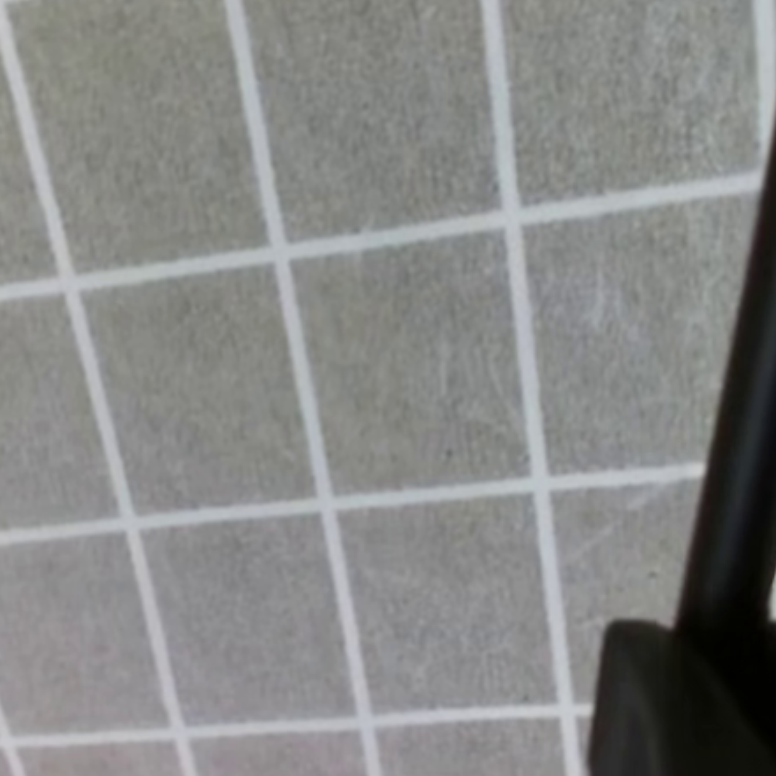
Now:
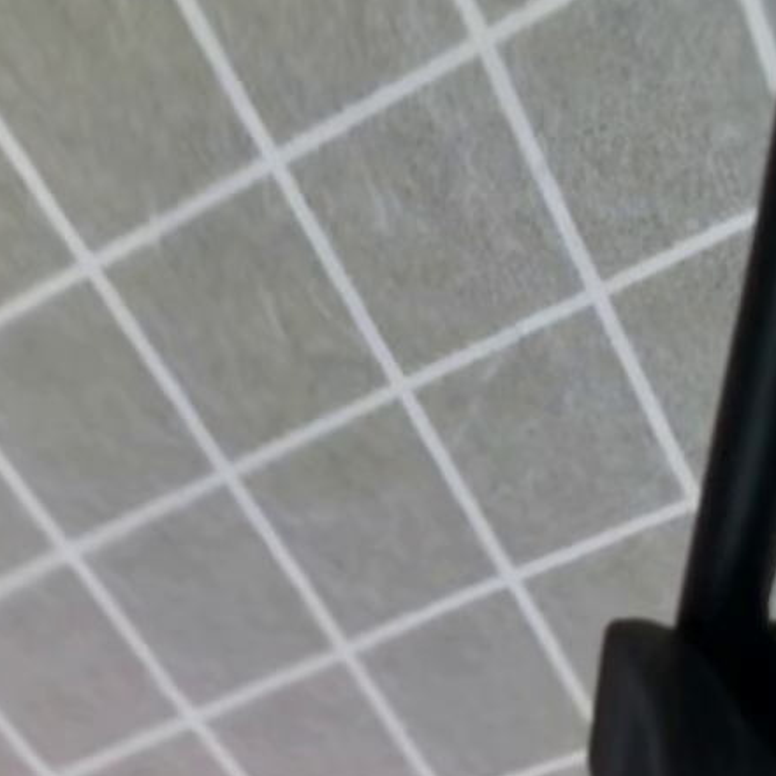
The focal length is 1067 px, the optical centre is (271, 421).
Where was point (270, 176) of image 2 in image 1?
[501, 232]
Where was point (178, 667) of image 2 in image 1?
[191, 678]
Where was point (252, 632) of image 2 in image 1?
[281, 670]
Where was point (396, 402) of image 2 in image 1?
[529, 496]
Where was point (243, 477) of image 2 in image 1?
[340, 515]
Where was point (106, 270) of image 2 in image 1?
[295, 264]
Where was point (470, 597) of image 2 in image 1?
[515, 713]
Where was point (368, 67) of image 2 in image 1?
[649, 161]
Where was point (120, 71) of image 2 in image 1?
[400, 72]
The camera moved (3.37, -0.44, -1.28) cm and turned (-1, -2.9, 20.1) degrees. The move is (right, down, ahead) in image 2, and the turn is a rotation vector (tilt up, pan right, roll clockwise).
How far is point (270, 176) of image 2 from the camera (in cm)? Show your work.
In image 1: (501, 232)
Lens distortion: small
With the camera's turn undone = (501, 232) rotated by (1, 2.9, -20.1) degrees = (474, 133)
Shift in x = 474 - 270 = 204 px
Pixels from centre = 474 - 271 = 203 px
Depth = (focal length · move right - pixels from centre · move ahead) / shift = (1067 · 3.37 - 203 · (-1.28)) / 204 = (3595.79 - (-259.84)) / 204 = 3855.63 / 204 = 18.9 cm
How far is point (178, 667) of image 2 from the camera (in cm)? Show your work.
In image 1: (191, 678)
Lens distortion: small
With the camera's turn undone = (191, 678) rotated by (1, 2.9, -20.1) degrees = (334, 661)
Shift in x = 334 - 178 = 156 px
Pixels from centre = 334 - 271 = 63 px
Depth = (focal length · move right - pixels from centre · move ahead) / shift = (1067 · 3.37 - 63 · (-1.28)) / 156 = (3595.79 - (-80.64)) / 156 = 3676.43 / 156 = 23.6 cm
